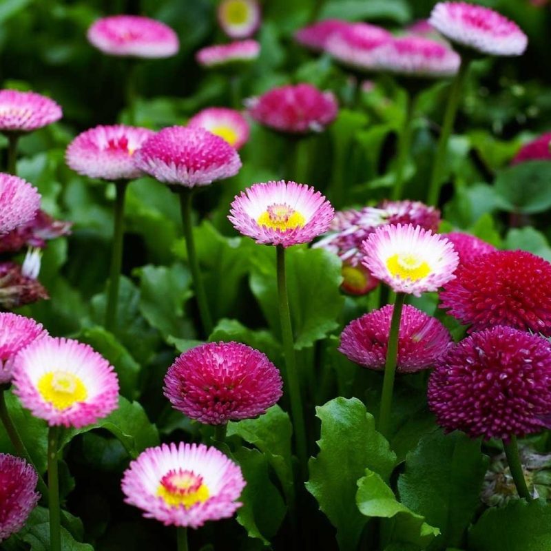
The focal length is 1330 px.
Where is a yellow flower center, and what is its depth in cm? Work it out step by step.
Position in the image: (182, 488)
Edges: (159, 485), (208, 492)
Span in pixels = sqrt((208 - 159)^2 + (492 - 485)^2) = 49 px
Actual span: about 1.4 cm
Depth = focal length * actual span / span in pixels = 1330 * 1.4 / 49 = 38.0 cm
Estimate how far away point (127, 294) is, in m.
0.63
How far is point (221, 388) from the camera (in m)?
0.43
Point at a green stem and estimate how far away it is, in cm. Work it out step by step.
Position in the image: (290, 363)
Edges: (278, 245), (303, 474)
Span in pixels = sqrt((303 - 278)^2 + (474 - 245)^2) = 230 px
Actual span: about 8.4 cm
Depth = focal length * actual span / span in pixels = 1330 * 8.4 / 230 = 48.6 cm
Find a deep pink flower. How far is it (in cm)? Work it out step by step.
Position in the image: (222, 382)
Edges: (164, 383), (282, 382)
Span in pixels = sqrt((282 - 164)^2 + (383 - 382)^2) = 118 px
Actual span: about 3.8 cm
Depth = focal length * actual span / span in pixels = 1330 * 3.8 / 118 = 42.8 cm
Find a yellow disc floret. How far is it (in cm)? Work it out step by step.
Position in the image: (62, 389)
Edges: (38, 383), (87, 394)
Span in pixels = sqrt((87 - 38)^2 + (394 - 383)^2) = 50 px
Actual span: about 1.5 cm
Depth = focal length * actual span / span in pixels = 1330 * 1.5 / 50 = 39.9 cm
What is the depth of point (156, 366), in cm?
59.7
